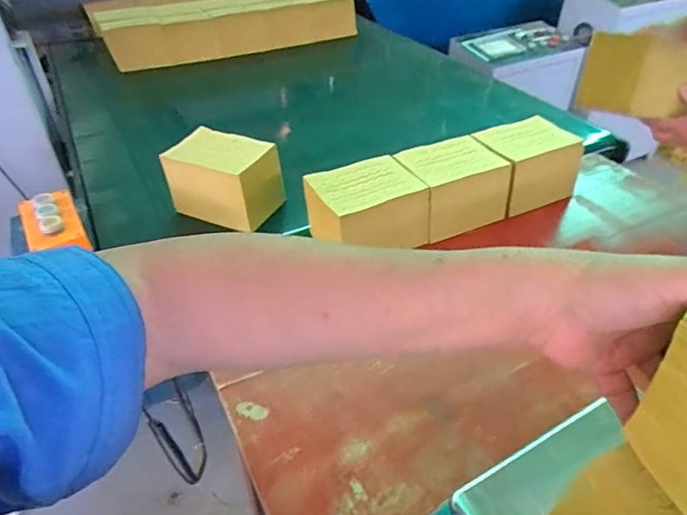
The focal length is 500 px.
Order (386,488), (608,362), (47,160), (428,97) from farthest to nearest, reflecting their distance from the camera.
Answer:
(428,97) > (47,160) > (386,488) > (608,362)

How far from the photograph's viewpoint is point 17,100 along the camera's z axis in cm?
104.3

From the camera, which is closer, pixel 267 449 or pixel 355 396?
pixel 267 449

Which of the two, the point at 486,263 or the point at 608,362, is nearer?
the point at 486,263

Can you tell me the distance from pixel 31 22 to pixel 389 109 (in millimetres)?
1128

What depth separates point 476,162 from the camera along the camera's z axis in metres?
0.832

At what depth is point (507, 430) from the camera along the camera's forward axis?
22.00 inches

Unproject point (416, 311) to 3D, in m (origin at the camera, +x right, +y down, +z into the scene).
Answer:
(0.040, 0.029, 0.271)

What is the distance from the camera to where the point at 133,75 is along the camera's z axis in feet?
4.972

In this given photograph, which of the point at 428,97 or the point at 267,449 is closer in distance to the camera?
the point at 267,449

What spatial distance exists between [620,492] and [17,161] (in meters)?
1.208

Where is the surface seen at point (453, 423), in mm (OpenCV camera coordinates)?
(126, 190, 573)

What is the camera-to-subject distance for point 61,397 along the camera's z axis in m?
0.229

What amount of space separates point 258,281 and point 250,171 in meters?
0.562

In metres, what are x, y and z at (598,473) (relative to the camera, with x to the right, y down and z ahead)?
(0.155, 0.132, 0.305)

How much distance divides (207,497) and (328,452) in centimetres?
98.4

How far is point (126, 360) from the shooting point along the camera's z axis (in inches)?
10.11

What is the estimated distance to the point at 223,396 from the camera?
1.967 ft

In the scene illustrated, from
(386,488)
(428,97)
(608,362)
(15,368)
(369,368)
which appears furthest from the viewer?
(428,97)

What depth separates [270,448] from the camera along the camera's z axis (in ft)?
1.787

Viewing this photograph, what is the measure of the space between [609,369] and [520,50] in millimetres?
2035

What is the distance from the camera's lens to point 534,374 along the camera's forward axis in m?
0.618
